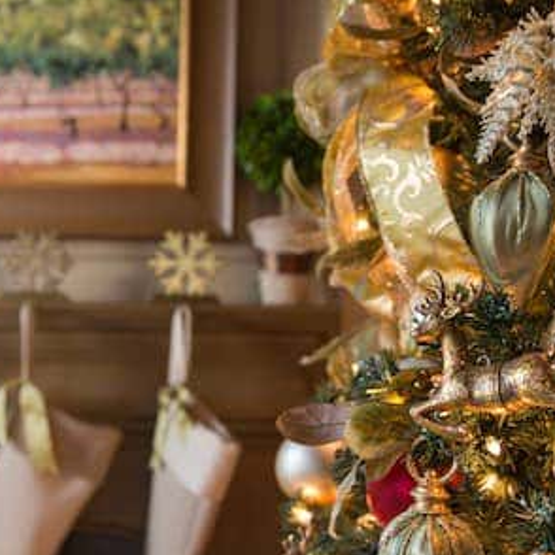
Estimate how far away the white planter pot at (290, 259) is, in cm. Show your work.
Edges: (286, 213), (286, 305)
True size ≈ 15.4 cm
Apparent size = 305 − 213 = 92 px
Focal length ≈ 1080 px
Depth = focal length × true size / apparent size = 1080 × 15.4 / 92 = 180.8 cm
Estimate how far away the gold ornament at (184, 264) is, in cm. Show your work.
Edges: (148, 264), (221, 264)
True size ≈ 12.5 cm
Apparent size = 221 − 148 = 73 px
Depth = focal length × true size / apparent size = 1080 × 12.5 / 73 = 184.9 cm
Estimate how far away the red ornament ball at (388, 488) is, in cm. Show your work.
Edges: (369, 510), (413, 476)
True size ≈ 5.0 cm
Apparent size = √((413 − 369)² + (510 − 476)²) = 56 px
Depth = focal length × true size / apparent size = 1080 × 5.0 / 56 = 96.4 cm
